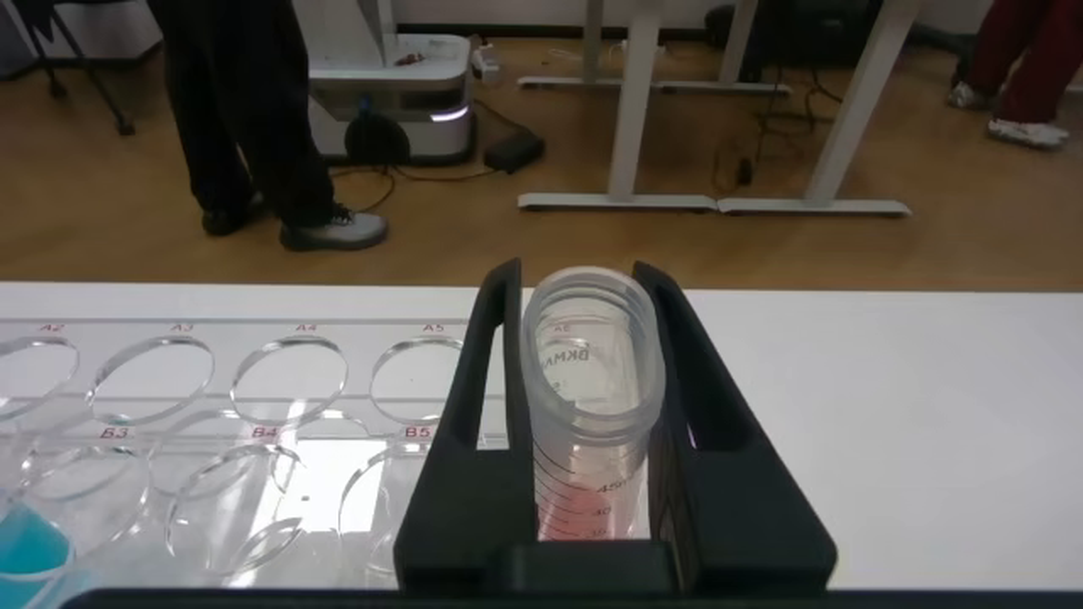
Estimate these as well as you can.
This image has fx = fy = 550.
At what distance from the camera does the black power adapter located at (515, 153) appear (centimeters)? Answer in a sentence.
It's 175.5 cm away.
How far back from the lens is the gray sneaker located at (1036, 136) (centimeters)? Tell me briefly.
201.5 cm, roughly.
